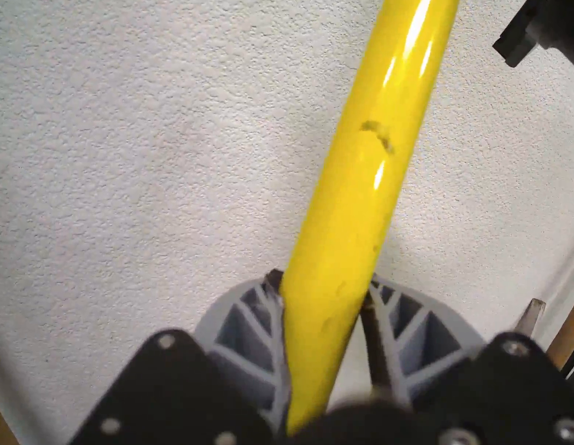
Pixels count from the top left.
Locate the yellow pole and estimate the distance from the camera (cm). If something is missing from the image, reply N/A.

(384, 102), 10.0 centimetres

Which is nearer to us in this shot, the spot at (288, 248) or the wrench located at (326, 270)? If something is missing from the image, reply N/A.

N/A

